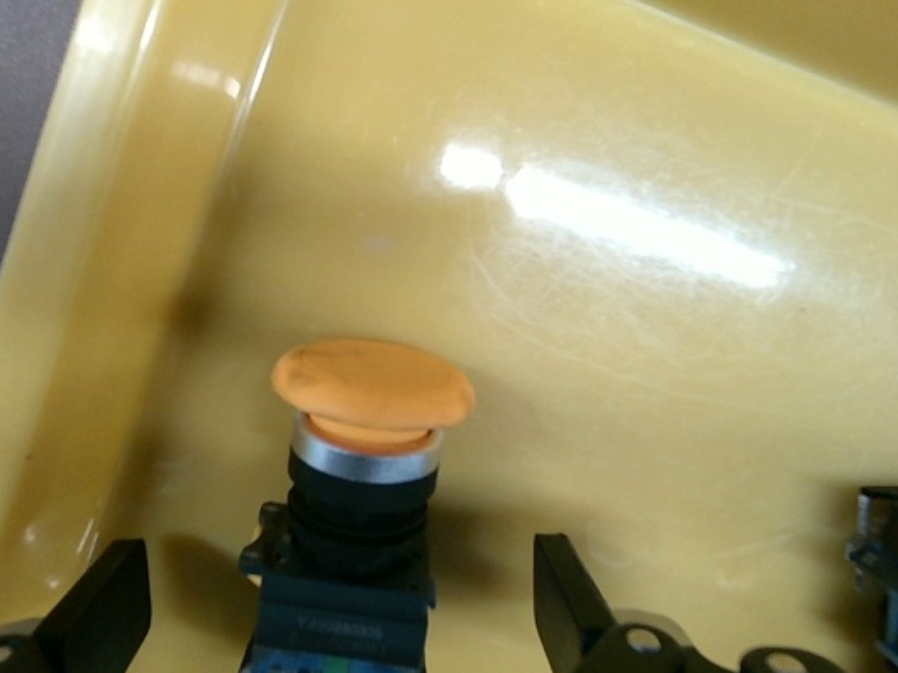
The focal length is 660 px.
What move in the gripper's own frame would carry the fingertips to the yellow tray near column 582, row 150? -> 2.1 inches to the right, 3.8 inches up, 0.6 inches back
